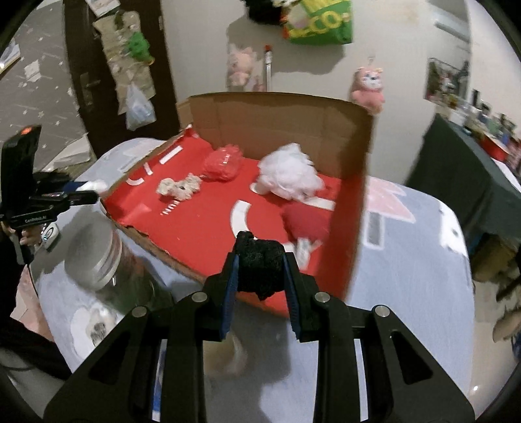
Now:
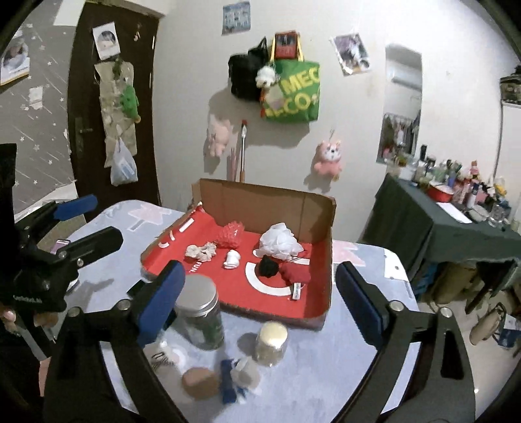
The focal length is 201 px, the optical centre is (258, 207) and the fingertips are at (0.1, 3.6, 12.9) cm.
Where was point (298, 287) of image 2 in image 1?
[304, 247]
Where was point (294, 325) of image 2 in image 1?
[282, 316]
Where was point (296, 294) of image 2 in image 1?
[301, 259]
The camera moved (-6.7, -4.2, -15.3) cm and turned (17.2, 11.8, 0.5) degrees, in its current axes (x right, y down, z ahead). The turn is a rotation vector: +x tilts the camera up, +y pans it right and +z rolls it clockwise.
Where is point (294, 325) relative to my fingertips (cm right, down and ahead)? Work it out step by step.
Same point in image 1: (282, 316)
Lens distortion: too large to triangulate
Depth by eye ≈ 29.3 cm
Right of the camera ≈ 6.1 cm
Down from the camera ≈ 19.8 cm
Offset = (right, down, depth) − fingertips = (6.1, 19.8, 29.3) − (0.1, 3.6, 12.9) = (6.0, 16.2, 16.4) cm
Between the fingers? no
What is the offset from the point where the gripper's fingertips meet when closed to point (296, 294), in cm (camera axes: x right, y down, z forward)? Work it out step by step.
Same point in image 1: (301, 259)
Lens distortion: too large to triangulate
Depth by eye ≈ 34.8 cm
Right of the camera ≈ 7.1 cm
Down from the camera ≈ 16.4 cm
Offset = (right, down, depth) − fingertips = (7.1, 16.4, 34.8) − (0.1, 3.6, 12.9) = (7.0, 12.8, 21.9) cm
Between the fingers? no
